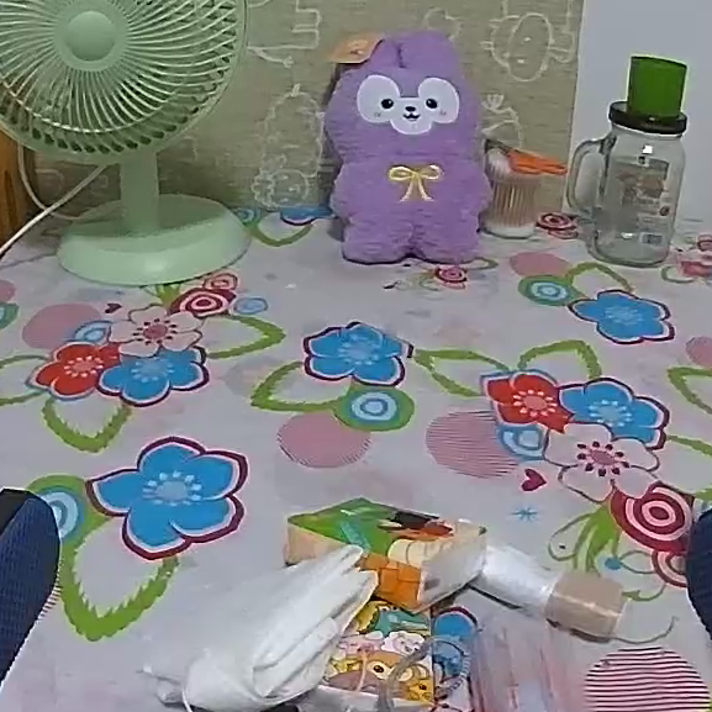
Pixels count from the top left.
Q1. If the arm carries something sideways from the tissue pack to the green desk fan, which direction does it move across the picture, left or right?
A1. left

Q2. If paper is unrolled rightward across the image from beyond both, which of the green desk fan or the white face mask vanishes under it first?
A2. the green desk fan

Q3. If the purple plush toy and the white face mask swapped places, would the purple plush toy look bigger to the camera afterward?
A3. yes

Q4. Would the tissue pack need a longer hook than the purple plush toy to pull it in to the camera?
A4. no

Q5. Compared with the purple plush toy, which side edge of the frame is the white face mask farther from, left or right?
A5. right

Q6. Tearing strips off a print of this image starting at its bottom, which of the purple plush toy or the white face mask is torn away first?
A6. the white face mask

